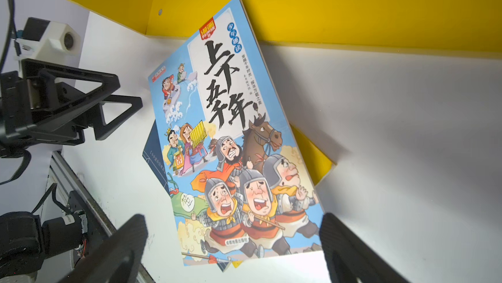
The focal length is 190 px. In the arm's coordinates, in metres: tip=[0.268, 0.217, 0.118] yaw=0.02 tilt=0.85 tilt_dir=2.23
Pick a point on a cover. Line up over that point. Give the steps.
Cover: pixel (248, 211)
Spot straight below the gripper: (287, 196)
Error right in the image ≈ -0.037 m
Error up in the image ≈ -0.016 m
Image right, in the arm's axes = (cos(yaw), sin(yaw)) = (cos(0.02), sin(0.02)) = (1.000, 0.020)
Image up, in the arm's axes = (-sin(yaw), cos(yaw)) = (-0.020, 1.000)
Move = error right × image right + error up × image up = -0.037 × (1.000, 0.020) + (-0.016) × (-0.020, 1.000) = (-0.037, -0.017) m
Target = tip + move = (0.268, 0.217) + (-0.037, -0.017) = (0.231, 0.200) m
Distance to move = √((-0.037)² + (-0.017)²) = 0.041 m
Already lined up (within 0.02 m)? 0.041 ≥ 0.02, so no
